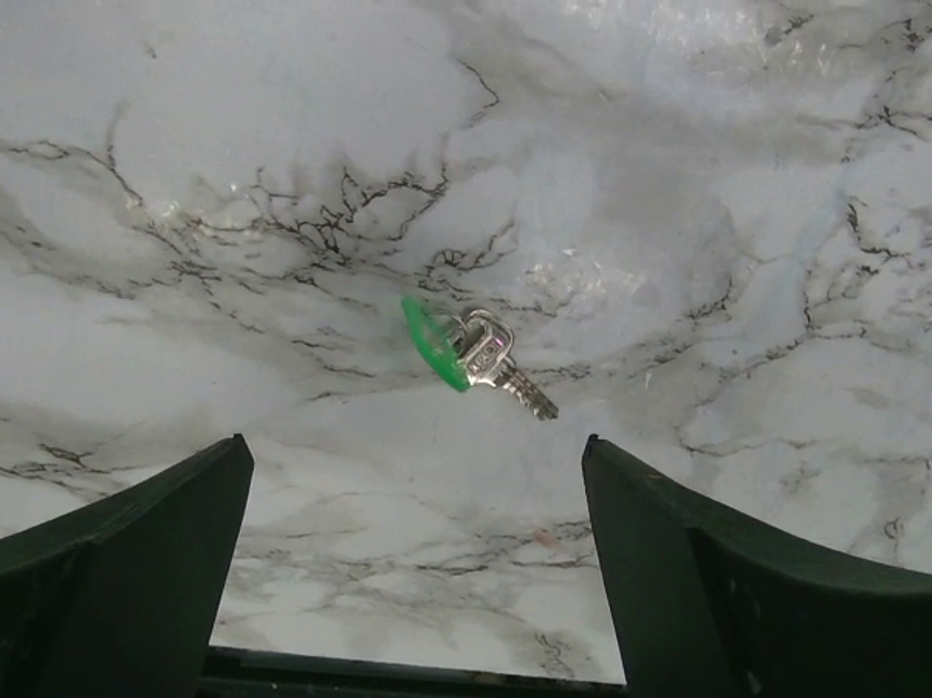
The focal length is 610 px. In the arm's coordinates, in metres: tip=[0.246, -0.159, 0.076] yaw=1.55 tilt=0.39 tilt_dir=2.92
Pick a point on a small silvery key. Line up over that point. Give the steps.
Small silvery key: at (465, 347)
Spot straight below the gripper: (406, 343)
Error right in the picture ≈ 0.020 m
Error up in the picture ≈ -0.002 m
Picture right, in the arm's axes = (cos(yaw), sin(yaw)) = (cos(1.55), sin(1.55)) = (0.021, 1.000)
Picture up, in the arm's axes = (-sin(yaw), cos(yaw)) = (-1.000, 0.021)
Move = error right × picture right + error up × picture up = 0.020 × (0.021, 1.000) + (-0.002) × (-1.000, 0.021) = (0.002, 0.020) m
Target = tip + move = (0.246, -0.159) + (0.002, 0.020) = (0.248, -0.139) m
Distance to move = √(0.002² + 0.020²) = 0.02010 m
Lined up before the move (within 0.02 m)? 0.02010 ≥ 0.02, so no
